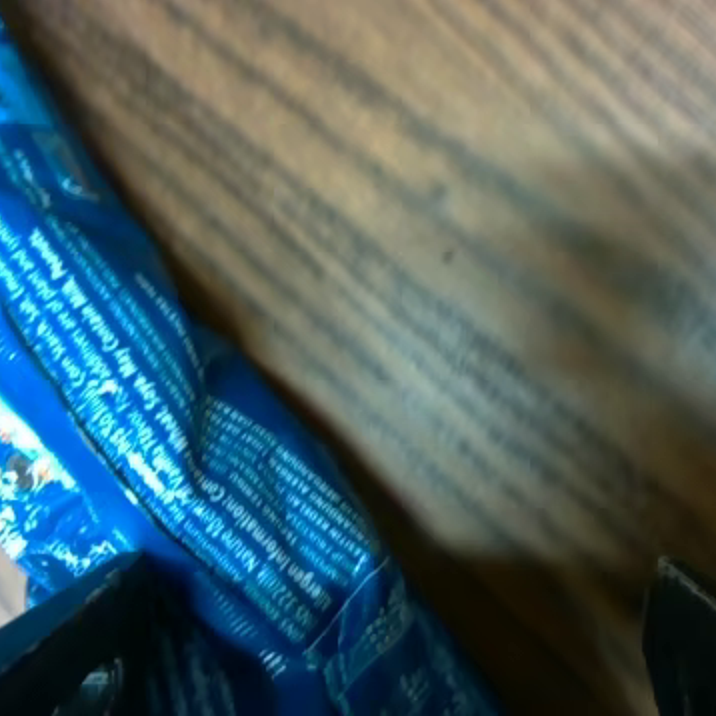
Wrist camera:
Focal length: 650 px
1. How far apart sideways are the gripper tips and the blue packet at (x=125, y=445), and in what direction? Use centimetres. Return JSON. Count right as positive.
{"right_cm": -3.8}
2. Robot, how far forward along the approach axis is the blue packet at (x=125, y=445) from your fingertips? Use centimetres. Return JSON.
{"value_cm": 0.6}
